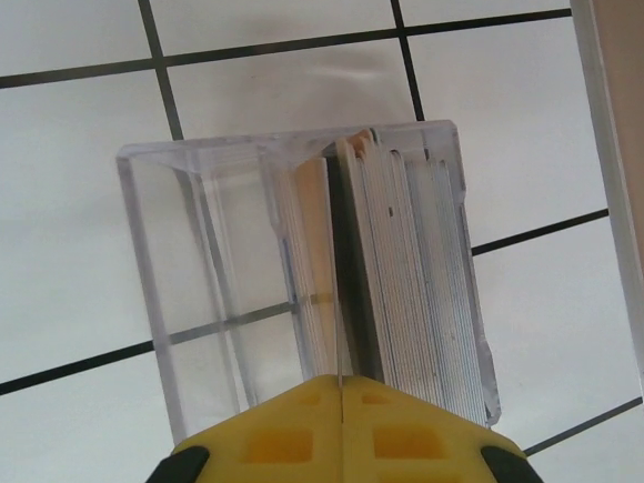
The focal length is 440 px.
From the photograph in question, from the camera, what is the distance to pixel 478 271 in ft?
0.647

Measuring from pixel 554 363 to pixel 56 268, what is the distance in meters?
0.219

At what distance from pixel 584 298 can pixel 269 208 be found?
162 mm

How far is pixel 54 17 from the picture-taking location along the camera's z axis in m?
0.152

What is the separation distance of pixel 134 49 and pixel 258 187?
2.60 inches

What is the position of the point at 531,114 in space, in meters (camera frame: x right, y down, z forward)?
(0.099, -0.060, 0.204)

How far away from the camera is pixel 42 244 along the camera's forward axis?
15.2 centimetres

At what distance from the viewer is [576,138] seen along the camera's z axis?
0.692 feet

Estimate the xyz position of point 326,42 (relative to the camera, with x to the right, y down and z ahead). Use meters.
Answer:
(0.002, -0.081, 0.178)

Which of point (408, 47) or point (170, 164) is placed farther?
point (408, 47)

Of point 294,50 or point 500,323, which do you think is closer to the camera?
point 294,50

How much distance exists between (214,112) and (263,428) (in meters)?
0.128

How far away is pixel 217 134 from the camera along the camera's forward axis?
0.167 m

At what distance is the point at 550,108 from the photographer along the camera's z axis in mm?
207

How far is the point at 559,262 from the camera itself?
8.23 inches

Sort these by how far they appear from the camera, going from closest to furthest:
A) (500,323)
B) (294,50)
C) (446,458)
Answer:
(446,458) < (294,50) < (500,323)

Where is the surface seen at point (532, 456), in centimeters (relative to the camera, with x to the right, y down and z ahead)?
(10.1, 10.3, 20.6)

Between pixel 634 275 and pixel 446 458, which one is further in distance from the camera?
pixel 634 275

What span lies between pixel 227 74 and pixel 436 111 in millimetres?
90

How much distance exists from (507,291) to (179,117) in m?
0.160

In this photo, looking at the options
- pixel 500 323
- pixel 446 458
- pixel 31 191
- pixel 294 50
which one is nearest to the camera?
pixel 446 458

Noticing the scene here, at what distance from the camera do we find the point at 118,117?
0.518 feet

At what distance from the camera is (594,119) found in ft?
0.700
